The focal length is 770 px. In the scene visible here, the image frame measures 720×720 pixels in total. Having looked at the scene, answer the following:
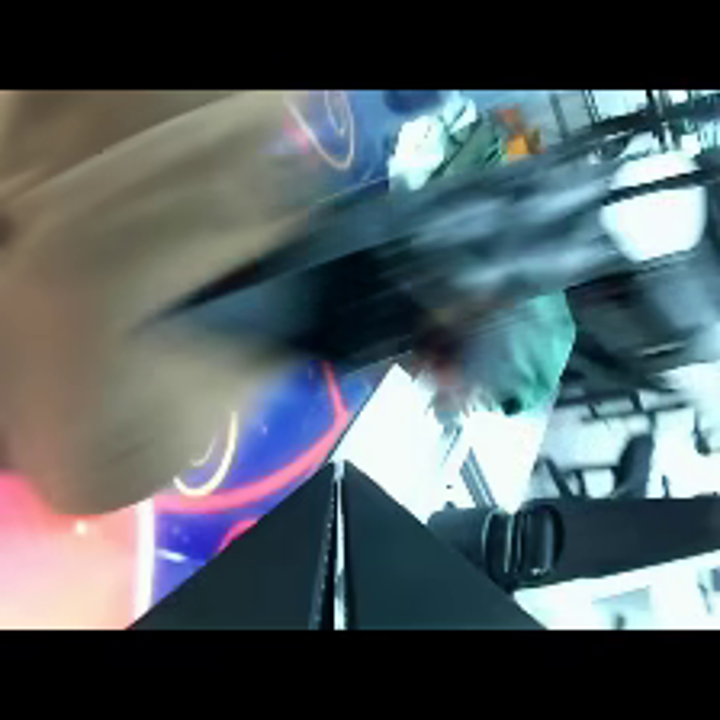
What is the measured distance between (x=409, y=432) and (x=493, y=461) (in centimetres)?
20.3

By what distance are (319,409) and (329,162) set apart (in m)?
0.251

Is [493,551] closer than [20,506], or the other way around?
[20,506]

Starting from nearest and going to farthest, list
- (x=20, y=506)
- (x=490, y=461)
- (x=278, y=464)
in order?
(x=20, y=506)
(x=278, y=464)
(x=490, y=461)

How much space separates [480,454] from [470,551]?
0.730ft

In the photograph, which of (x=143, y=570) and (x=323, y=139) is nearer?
(x=143, y=570)

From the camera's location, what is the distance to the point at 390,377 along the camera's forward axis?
2.713 ft

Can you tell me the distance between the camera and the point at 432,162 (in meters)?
0.856

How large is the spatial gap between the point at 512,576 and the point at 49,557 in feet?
1.418

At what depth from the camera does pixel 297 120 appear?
74.0 centimetres

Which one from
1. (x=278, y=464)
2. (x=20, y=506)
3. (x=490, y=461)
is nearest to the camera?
(x=20, y=506)

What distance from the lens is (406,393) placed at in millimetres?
841

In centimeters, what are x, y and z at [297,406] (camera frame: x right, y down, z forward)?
(-3.4, 3.1, 69.2)

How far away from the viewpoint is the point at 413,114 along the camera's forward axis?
0.926 metres

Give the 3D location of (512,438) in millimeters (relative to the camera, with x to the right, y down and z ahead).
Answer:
(242, 91, 1055)

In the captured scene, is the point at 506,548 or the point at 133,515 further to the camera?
the point at 506,548

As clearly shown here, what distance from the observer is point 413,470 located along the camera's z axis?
83.0 centimetres

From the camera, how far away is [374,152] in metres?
0.844

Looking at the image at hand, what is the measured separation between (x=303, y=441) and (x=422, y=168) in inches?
13.80

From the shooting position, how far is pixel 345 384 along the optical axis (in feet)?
2.489

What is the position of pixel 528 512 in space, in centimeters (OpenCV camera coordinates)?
(19.1, 13.9, 76.2)

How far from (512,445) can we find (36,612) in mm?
725

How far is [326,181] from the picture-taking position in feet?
2.514
